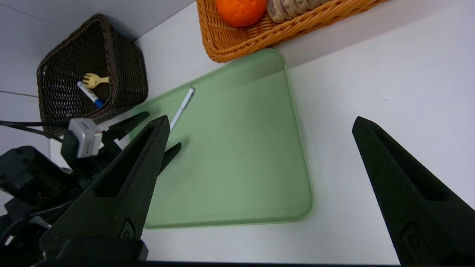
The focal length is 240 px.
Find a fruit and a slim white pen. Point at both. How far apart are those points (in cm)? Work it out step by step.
Fruit: at (241, 12), depth: about 33.5 cm
Slim white pen: at (187, 99), depth: about 46.5 cm
Difference across the image: about 14.7 cm
Depth difference = 46.5 - 33.5 = 13.0 cm
Total distance = sqrt(difference across the image^2 + depth difference^2) = sqrt(14.7^2 + 13.0^2) = 19.6 cm
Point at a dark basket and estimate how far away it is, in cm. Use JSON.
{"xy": [94, 51], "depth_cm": 55.0}
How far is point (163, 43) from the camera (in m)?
0.525
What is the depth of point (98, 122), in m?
0.588
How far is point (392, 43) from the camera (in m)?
0.304
